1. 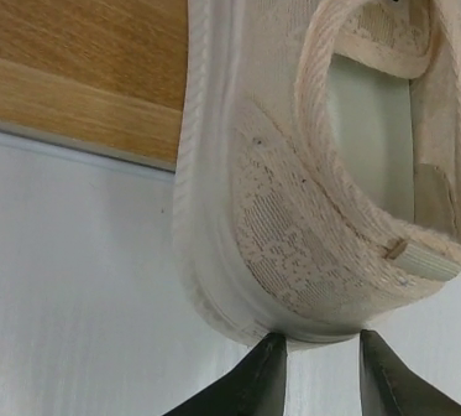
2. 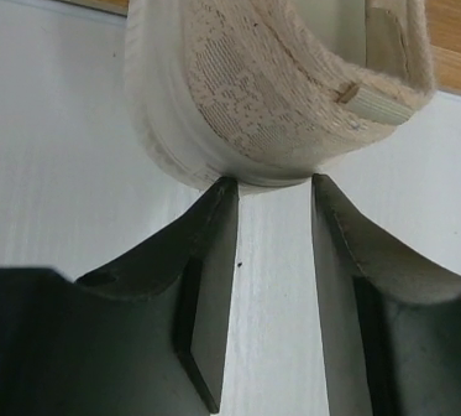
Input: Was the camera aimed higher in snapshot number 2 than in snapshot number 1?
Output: No.
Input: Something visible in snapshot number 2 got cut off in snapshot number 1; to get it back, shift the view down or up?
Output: Down.
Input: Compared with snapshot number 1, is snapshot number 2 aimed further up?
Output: No.
